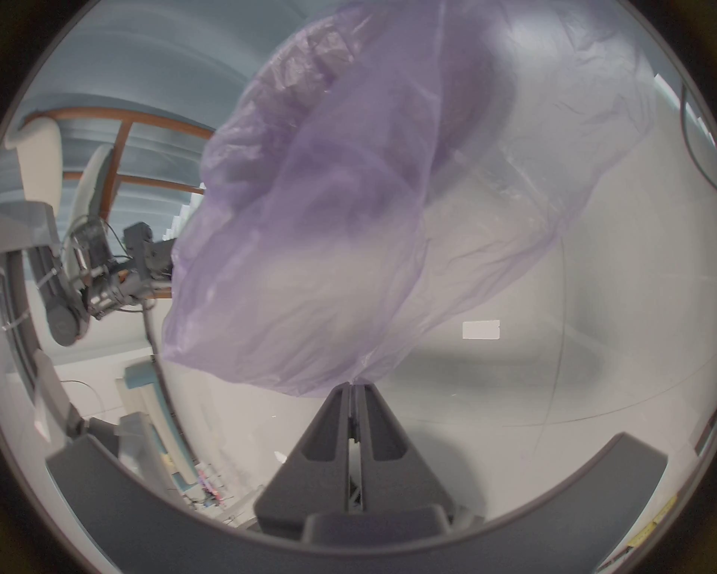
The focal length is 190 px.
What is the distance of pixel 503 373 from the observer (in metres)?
0.240

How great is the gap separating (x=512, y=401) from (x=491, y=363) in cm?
8.2

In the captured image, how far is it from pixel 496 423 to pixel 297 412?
471 mm

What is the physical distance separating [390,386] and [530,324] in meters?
0.258

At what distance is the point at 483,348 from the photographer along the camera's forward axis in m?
0.255

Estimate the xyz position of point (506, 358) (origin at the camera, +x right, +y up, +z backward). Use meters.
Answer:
(0.224, -0.108, -0.238)

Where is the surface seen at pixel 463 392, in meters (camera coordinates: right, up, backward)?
(0.174, -0.174, -0.270)

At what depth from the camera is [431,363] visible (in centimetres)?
29.6

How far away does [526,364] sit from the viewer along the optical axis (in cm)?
22.2

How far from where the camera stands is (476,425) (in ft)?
0.844

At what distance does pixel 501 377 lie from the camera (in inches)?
9.47

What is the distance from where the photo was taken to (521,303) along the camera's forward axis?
0.226m

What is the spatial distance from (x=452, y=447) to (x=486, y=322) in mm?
247

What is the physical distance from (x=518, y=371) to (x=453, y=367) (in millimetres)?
105

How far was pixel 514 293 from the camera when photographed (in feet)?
0.762

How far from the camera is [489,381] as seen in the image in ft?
0.820

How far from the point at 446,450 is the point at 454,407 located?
10.3cm

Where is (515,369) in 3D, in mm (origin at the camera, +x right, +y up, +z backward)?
(240, -125, -230)
